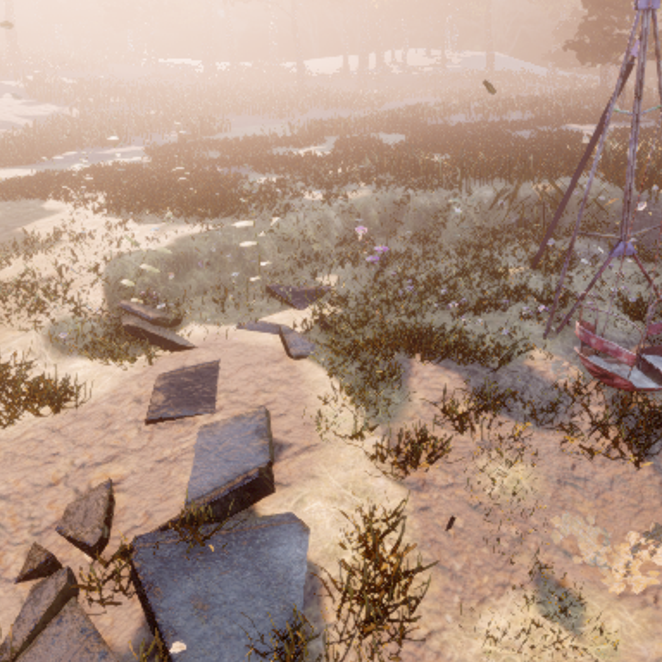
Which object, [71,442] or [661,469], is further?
[71,442]

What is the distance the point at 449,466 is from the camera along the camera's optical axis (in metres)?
7.67

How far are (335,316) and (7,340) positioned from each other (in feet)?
21.0

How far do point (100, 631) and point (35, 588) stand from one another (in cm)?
107

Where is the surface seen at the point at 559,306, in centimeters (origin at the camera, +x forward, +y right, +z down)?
(1151, 494, -56)

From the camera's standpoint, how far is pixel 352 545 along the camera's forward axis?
22.1 ft

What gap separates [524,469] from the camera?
7.50 m

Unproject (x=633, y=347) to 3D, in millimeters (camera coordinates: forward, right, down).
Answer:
(10021, 5702, 292)

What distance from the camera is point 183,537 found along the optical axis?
22.2ft

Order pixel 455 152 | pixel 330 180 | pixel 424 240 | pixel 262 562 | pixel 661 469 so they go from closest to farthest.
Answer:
pixel 262 562 < pixel 661 469 < pixel 424 240 < pixel 330 180 < pixel 455 152

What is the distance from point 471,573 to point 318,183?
14.6 meters

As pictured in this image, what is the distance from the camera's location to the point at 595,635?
560 cm

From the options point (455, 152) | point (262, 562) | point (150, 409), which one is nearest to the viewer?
point (262, 562)

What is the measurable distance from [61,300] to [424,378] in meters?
7.94

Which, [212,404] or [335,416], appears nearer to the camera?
[335,416]

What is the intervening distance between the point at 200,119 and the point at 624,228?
3109cm

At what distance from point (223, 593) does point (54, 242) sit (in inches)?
488

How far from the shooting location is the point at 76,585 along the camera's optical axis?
6.36 m

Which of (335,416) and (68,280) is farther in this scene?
(68,280)

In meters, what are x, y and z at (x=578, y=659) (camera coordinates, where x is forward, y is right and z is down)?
(5.39, 2.30, 2.96)

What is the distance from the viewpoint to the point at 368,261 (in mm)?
13242

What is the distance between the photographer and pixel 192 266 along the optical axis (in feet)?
46.9

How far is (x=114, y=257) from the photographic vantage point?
45.3ft
